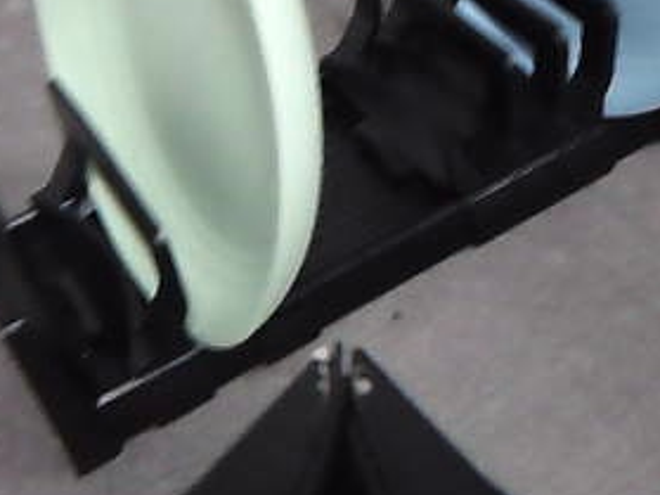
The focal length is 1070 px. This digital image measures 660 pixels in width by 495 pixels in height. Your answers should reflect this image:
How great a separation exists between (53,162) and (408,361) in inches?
7.97

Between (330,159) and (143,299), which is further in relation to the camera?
(330,159)

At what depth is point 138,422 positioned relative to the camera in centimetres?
38.2

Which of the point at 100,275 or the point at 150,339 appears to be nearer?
the point at 150,339

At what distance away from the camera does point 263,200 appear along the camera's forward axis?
0.35 m

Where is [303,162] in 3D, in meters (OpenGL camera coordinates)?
(-0.007, 0.024, -0.297)

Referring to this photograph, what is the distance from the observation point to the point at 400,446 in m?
0.10

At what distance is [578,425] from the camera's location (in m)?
0.36

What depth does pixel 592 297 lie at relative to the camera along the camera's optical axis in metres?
0.39

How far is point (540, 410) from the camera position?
0.37 meters

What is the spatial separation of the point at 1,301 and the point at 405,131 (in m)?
0.18

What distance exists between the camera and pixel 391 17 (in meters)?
0.46

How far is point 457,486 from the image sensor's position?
0.10 m

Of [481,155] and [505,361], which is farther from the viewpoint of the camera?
[481,155]

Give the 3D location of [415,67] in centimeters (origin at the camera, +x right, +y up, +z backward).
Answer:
(3.7, 7.8, -45.8)

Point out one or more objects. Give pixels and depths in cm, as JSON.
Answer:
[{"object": "rack", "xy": [445, 155], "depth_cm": 42.4}]

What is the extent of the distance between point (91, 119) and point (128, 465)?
137 mm

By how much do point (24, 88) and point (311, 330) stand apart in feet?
0.74
